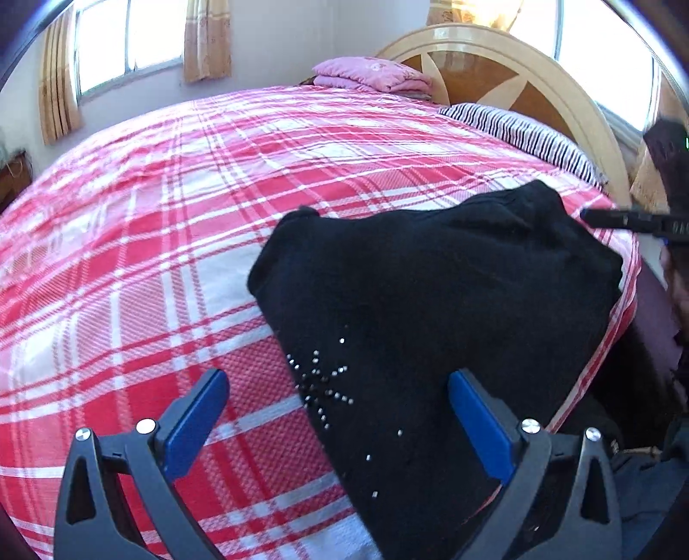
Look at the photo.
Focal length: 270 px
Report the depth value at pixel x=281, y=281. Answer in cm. 12.8
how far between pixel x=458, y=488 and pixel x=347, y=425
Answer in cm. 5.5
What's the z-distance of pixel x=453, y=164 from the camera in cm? 30.1
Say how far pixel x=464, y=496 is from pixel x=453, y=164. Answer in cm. 36.0
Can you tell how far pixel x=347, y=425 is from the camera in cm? 9.3
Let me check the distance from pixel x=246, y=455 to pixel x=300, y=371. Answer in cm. 4.9
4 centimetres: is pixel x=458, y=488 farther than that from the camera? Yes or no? Yes
